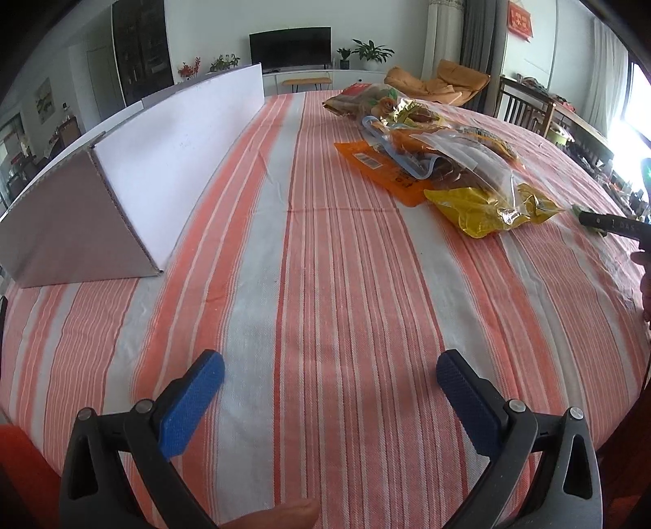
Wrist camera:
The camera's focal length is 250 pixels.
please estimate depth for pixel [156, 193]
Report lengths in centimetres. 13.7 centimetres
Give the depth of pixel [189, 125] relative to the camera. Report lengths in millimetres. 168 millimetres
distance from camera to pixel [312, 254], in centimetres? 16.1 centimetres
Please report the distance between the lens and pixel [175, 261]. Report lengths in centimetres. 16.1 centimetres
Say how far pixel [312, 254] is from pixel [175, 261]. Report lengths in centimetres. 10.3 centimetres
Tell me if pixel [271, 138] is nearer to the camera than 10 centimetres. No
